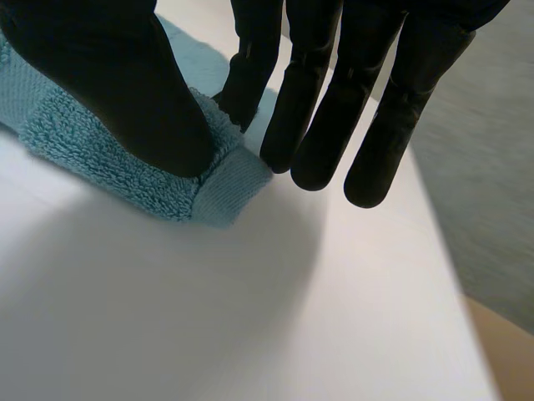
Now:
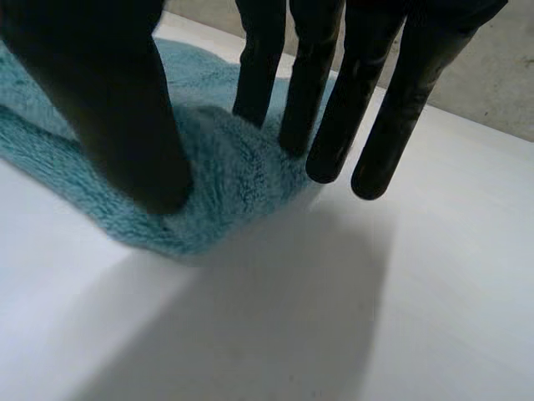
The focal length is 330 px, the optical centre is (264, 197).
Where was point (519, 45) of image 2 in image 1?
out of view
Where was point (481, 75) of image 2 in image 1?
out of view
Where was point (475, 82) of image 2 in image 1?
out of view
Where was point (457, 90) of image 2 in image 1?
out of view
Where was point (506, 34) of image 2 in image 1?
out of view
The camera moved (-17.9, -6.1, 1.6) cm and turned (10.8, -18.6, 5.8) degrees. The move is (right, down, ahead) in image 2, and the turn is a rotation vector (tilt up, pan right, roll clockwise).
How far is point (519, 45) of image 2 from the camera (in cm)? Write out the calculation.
Match in image 1: out of view, so can't triangulate
Depth ≈ 49.7 cm
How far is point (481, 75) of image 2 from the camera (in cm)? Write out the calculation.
Match in image 1: out of view, so can't triangulate
Depth ≈ 53.2 cm
